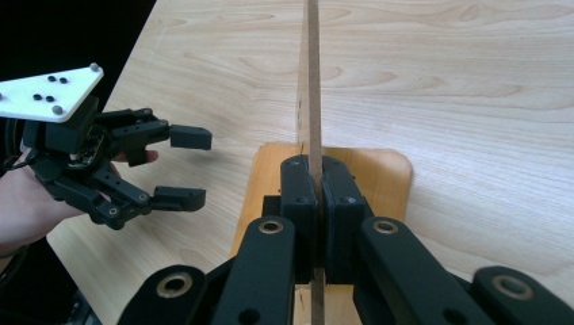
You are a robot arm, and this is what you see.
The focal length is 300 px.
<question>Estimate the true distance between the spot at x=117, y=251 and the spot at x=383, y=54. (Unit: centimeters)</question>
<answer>38.0cm</answer>
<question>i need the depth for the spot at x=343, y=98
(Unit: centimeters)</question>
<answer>25.9cm</answer>
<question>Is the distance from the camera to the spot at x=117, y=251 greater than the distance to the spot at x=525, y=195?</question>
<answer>Yes</answer>
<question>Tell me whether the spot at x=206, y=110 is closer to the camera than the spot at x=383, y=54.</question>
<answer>No</answer>
